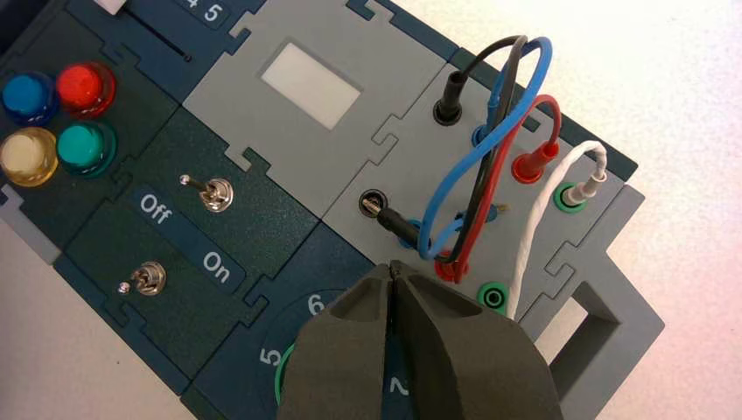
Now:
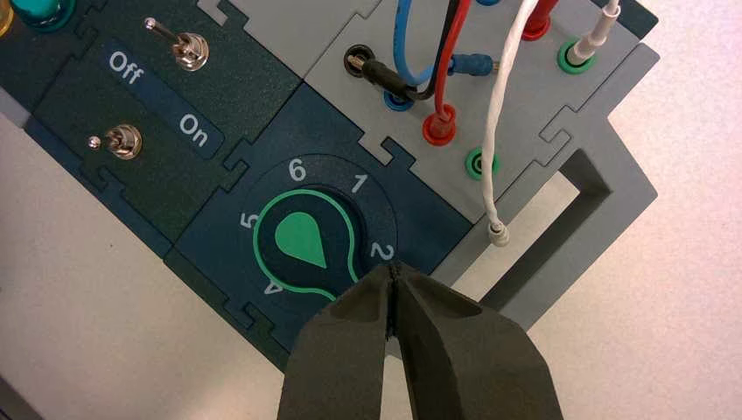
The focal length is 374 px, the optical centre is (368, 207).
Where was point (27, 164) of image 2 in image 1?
[42, 280]
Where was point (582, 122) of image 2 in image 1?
[583, 256]
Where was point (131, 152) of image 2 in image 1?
[155, 289]
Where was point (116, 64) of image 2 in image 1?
[147, 205]
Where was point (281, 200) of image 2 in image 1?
hidden
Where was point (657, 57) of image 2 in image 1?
[642, 197]
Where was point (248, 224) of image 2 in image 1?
[268, 360]
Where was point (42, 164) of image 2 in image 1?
[57, 279]
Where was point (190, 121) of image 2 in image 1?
[213, 258]
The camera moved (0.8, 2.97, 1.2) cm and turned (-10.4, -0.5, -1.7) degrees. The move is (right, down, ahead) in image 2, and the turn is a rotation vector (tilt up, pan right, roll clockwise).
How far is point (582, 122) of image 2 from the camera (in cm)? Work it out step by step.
Match in image 1: (583, 256)
Lens distortion: small
Without the rotation = (583, 256) rotated by (10.4, 0.5, 1.7) degrees = (585, 194)
Disparity in y = 194 - 122 = 72 px
Pixels from centre = 194 - 207 = -13 px
Depth = (focal length · move down - pixels from centre · move ahead) / disparity = (374 · 2.97 - (-13) · 1.2) / 72 = (1110.78 - (-15.6)) / 72 = 1126.38 / 72 = 15.6 cm
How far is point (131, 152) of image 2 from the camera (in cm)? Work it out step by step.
Match in image 1: (155, 289)
Lens distortion: small
Without the rotation = (155, 289) rotated by (10.4, 0.5, 1.7) degrees = (162, 214)
Disparity in y = 214 - 152 = 62 px
Pixels from centre = 214 - 207 = 7 px
Depth = (focal length · move down - pixels from centre · move ahead) / disparity = (374 · 2.97 - 7 · 1.2) / 62 = (1110.78 - 8.4) / 62 = 1102.38 / 62 = 17.8 cm
